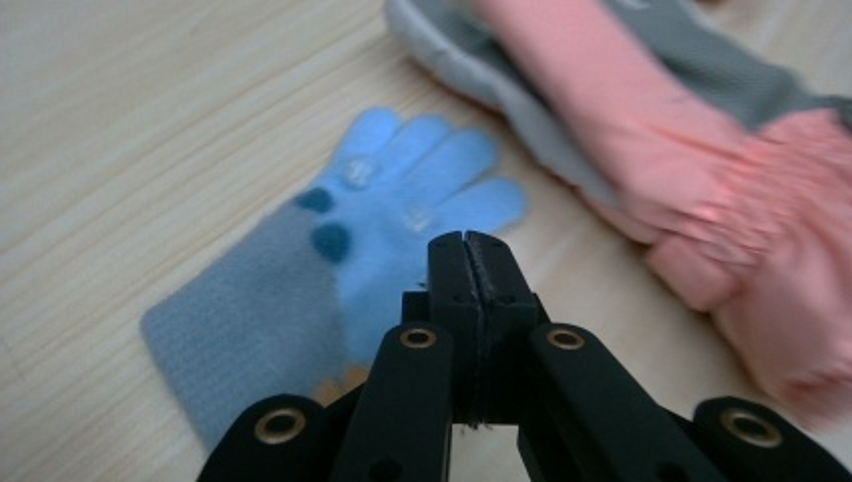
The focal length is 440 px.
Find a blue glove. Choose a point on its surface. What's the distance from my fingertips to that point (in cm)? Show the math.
Where the fingertips would meet: pixel (465, 266), depth ~ 11.2 cm
Blue glove: pixel (332, 250), depth ~ 14.9 cm
Ahead = object depth - fingertip depth = 14.9 - 11.2 = 3.7 cm
Right of the fingertips ~ -4.2 cm
Down from the fingertips ~ -0.3 cm
Distance = sqrt(ahead**2 + right**2 + down**2) = sqrt(3.7**2 + (-4.2)**2 + (-0.3)**2) = 5.6 cm
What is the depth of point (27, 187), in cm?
16.7
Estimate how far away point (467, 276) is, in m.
0.09
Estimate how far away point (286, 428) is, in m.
0.06
